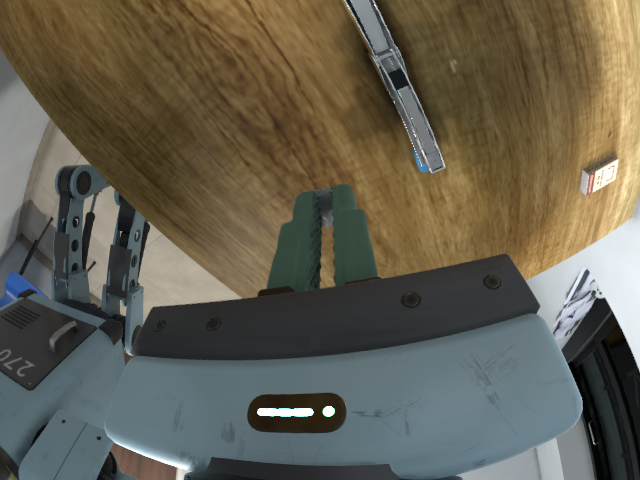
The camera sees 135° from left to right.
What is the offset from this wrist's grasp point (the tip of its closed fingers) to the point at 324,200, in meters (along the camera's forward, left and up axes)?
(-0.004, 0.001, 0.001)

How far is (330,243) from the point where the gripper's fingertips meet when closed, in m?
0.110

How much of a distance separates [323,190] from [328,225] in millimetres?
23

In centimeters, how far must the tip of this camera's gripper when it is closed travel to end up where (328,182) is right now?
6.5

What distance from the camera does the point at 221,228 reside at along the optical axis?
242 millimetres

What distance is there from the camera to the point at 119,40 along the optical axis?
4.61 inches

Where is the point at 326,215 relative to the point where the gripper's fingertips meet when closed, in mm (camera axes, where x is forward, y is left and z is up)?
(2, 0, -7)

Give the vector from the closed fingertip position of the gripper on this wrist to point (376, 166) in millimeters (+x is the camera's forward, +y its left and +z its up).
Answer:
(51, -40, 36)

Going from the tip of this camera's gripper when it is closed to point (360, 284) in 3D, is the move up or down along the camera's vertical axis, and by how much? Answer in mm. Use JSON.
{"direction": "down", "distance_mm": 32}

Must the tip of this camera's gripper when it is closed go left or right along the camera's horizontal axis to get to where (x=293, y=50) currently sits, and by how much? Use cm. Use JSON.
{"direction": "left", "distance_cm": 2.1}

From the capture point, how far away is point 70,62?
11.6 cm

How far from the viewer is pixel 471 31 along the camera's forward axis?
0.408 ft

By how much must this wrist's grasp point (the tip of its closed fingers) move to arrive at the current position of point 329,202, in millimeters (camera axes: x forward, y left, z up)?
(-4, -1, 0)

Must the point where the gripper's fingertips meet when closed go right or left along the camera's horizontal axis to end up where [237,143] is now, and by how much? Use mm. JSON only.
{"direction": "left", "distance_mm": 65}

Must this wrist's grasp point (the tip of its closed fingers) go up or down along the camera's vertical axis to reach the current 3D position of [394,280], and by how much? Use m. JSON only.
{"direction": "down", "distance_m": 0.031}

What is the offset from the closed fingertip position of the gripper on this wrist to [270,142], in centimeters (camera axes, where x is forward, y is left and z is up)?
(3.5, 4.0, 5.0)

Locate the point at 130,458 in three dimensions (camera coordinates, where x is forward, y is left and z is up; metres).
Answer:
(1.264, 1.497, -1.726)

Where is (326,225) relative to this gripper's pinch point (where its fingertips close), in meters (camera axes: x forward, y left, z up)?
(0.006, 0.000, -0.012)
